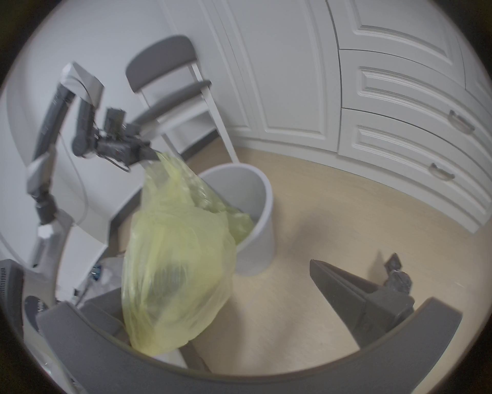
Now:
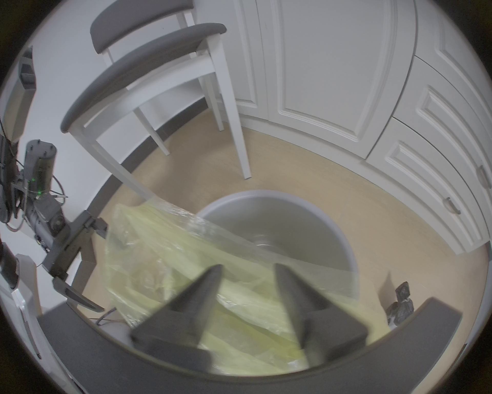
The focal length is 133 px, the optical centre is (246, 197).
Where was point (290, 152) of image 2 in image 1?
[279, 160]
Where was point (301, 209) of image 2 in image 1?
[245, 169]
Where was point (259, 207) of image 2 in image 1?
[226, 175]
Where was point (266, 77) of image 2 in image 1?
[252, 107]
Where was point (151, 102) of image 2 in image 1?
[175, 131]
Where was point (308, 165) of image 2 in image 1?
[292, 167]
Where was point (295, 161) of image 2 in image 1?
[282, 166]
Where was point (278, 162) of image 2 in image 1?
[269, 168]
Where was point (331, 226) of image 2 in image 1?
[258, 173]
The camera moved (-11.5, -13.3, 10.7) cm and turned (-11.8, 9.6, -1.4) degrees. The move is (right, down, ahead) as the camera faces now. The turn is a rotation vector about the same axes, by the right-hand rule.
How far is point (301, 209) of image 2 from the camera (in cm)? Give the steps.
Match in image 1: (245, 169)
Lens distortion: small
With the camera's turn undone = (245, 169) rotated by (11.8, -9.6, 1.4) degrees = (223, 138)
Parallax in x = 223 − 301 = -78 px
Pixels from centre = 223 − 246 = -23 px
Depth = (focal length × move right − pixels from centre × move ahead) ÷ parallax = (133 × (-11.5) − (-23) × 10.7) ÷ (-78) = (-1529.5 − (-246.1)) ÷ (-78) = -1283.4 ÷ (-78) = 16.5 cm
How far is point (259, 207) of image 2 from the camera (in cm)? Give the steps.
Match in image 1: (226, 175)
Lens distortion: small
With the camera's turn undone = (226, 175) rotated by (11.8, -9.6, 1.4) degrees = (201, 143)
Parallax in y = 143 − 207 = -64 px
Pixels from centre = 143 − 197 = -54 px
Depth = (focal length × move down − pixels from centre × move ahead) ÷ parallax = (133 × (-13.3) − (-54) × 10.7) ÷ (-64) = (-1768.9 − (-577.8)) ÷ (-64) = -1191.1 ÷ (-64) = 18.6 cm
